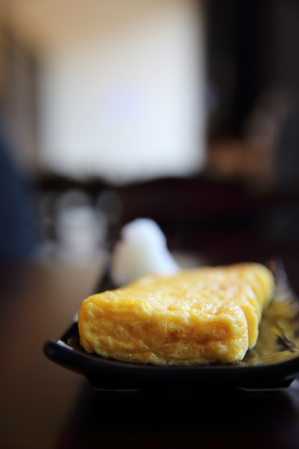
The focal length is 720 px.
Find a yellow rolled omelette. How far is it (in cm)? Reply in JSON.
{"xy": [180, 315], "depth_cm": 33.5}
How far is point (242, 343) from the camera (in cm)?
33.4
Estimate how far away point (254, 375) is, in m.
0.32
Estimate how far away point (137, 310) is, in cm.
33.8
